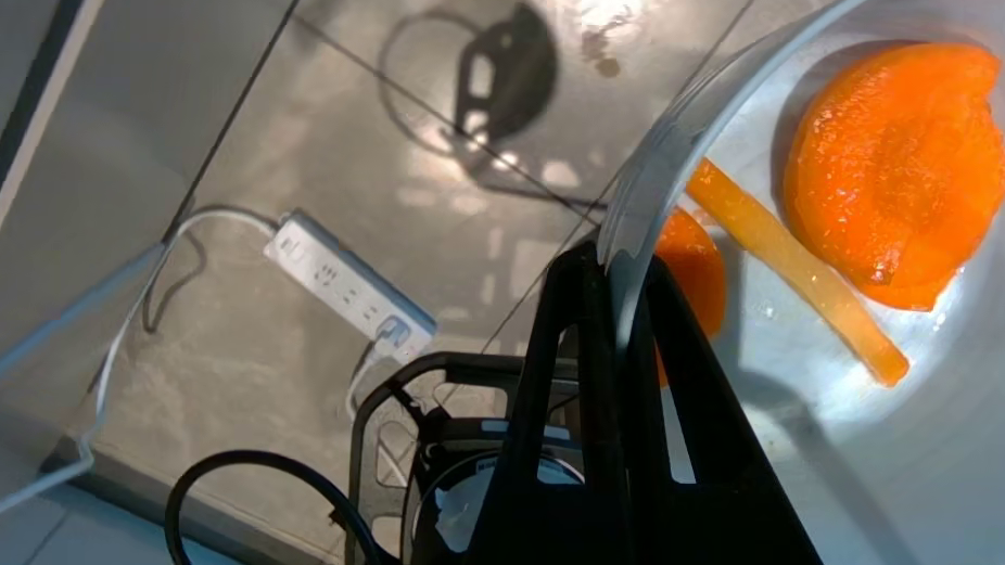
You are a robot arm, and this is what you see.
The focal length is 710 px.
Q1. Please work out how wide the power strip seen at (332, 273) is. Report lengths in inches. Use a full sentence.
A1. The width of the power strip seen at (332, 273) is 2.5 inches.

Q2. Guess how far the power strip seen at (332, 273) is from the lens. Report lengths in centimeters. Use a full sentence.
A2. The power strip seen at (332, 273) has a depth from the camera of 79.9 centimeters.

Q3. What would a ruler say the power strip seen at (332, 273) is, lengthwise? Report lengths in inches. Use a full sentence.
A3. Measured along its longest side, the power strip seen at (332, 273) is about 8.3 inches.

